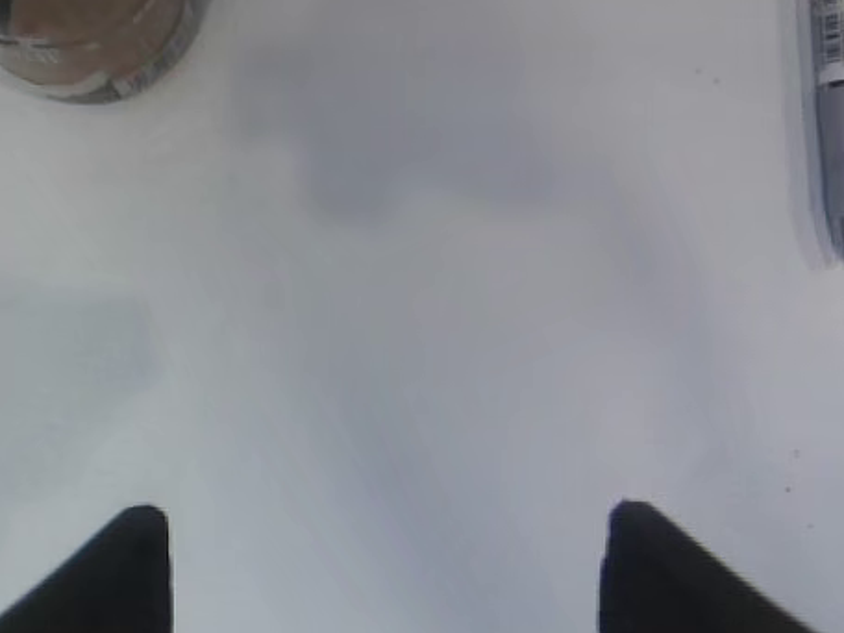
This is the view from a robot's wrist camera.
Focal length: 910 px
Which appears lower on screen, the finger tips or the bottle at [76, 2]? The finger tips
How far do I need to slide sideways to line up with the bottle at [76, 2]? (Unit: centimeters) 6.2 centimeters to the left
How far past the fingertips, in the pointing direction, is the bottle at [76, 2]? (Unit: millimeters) About 94 millimeters
